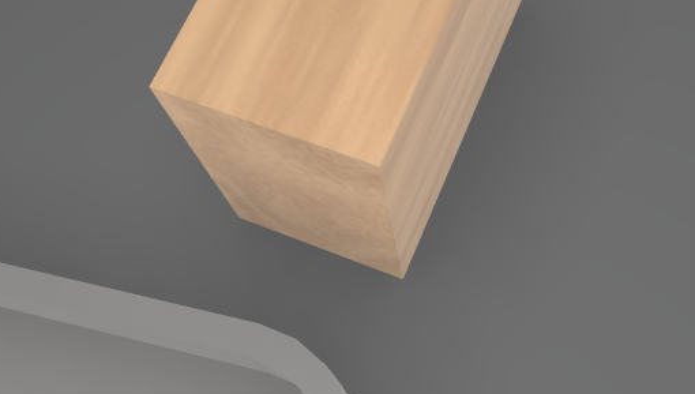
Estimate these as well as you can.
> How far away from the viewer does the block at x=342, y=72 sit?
149mm
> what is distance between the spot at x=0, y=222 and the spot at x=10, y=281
40mm
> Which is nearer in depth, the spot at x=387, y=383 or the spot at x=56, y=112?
the spot at x=387, y=383
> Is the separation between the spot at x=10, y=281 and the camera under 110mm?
no
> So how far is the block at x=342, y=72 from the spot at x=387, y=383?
81mm
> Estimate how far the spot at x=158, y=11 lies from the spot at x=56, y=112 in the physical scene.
42mm
